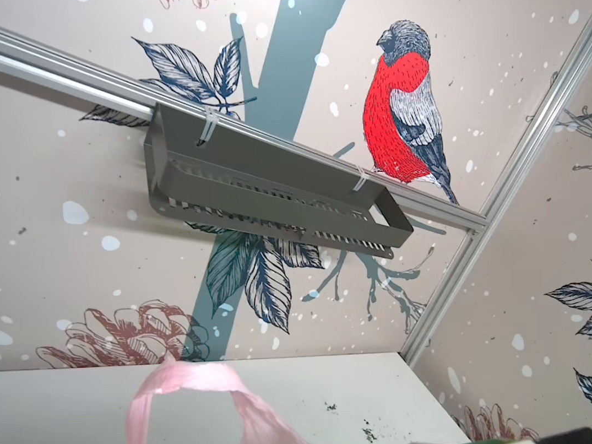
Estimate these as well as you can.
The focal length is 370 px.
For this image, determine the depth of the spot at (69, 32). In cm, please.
46.4 cm.
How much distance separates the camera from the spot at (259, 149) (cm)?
It's roughly 55.4 cm from the lens.
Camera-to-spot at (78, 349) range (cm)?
61.9 cm or so.
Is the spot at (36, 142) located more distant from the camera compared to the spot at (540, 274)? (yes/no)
No
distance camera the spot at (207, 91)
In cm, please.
I'd say 55.5 cm.
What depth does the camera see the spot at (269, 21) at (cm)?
That's 55.2 cm.
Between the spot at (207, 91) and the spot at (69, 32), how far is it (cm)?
That's roughly 16.2 cm.
